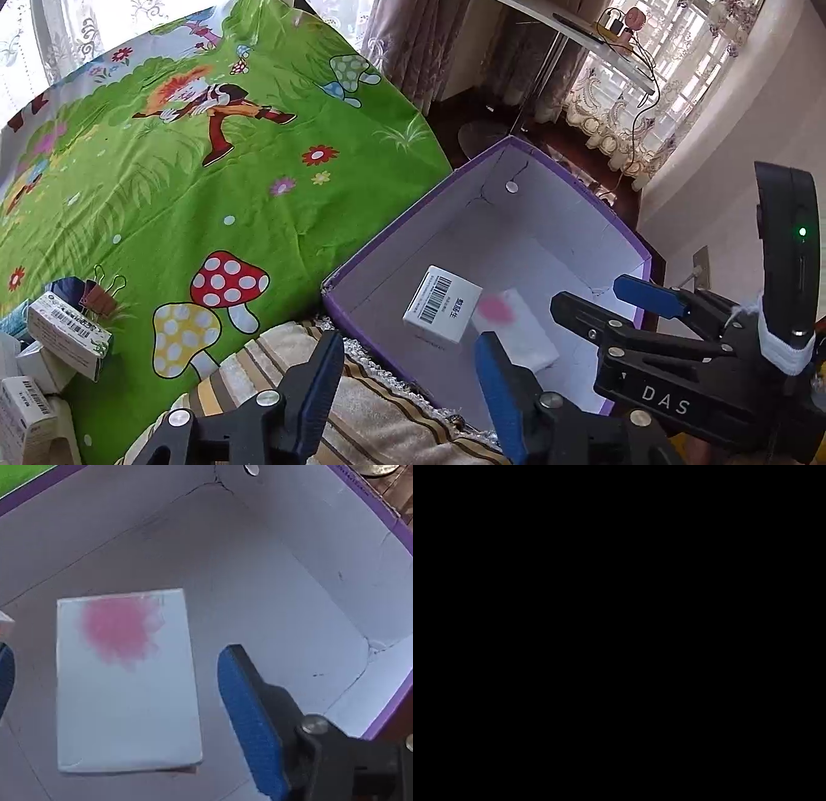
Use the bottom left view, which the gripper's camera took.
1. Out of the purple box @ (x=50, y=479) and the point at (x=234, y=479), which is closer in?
Looks like the purple box @ (x=50, y=479).
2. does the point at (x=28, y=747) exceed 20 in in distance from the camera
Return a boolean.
False
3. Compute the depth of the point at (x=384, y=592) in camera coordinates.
0.279 m or so.
